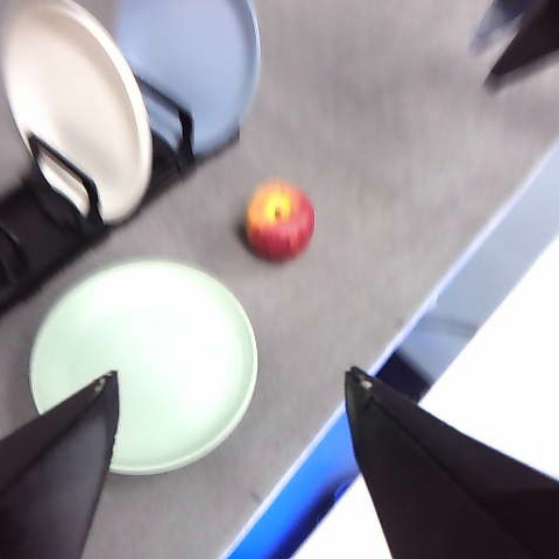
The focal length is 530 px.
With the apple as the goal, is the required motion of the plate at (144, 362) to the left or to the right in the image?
Right
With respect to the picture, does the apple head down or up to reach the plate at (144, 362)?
Down
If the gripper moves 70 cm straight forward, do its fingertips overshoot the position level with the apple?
Yes
